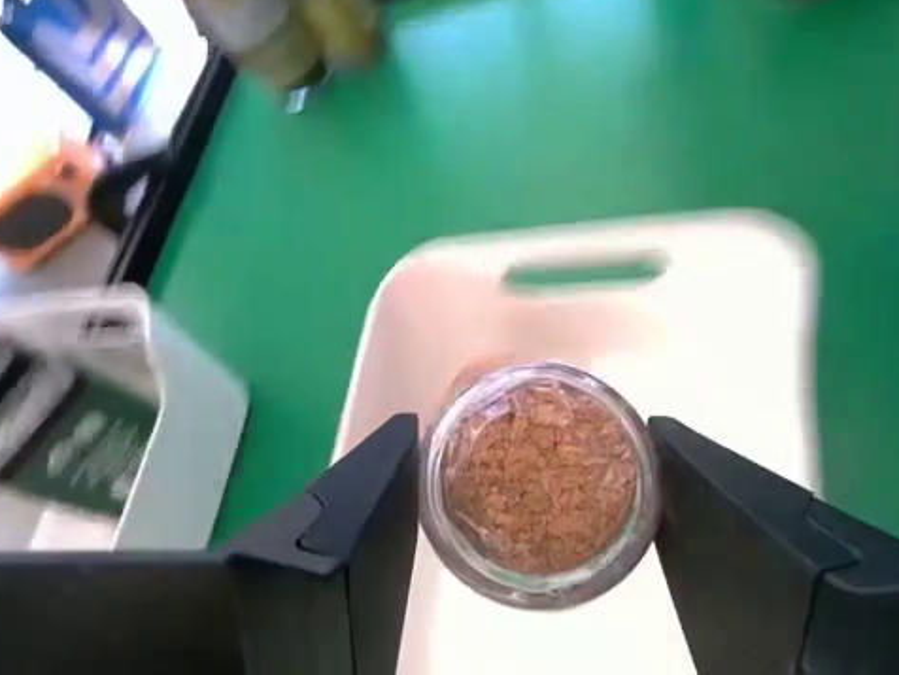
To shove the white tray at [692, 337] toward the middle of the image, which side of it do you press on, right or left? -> Right.
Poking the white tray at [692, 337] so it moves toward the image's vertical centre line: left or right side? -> Right.
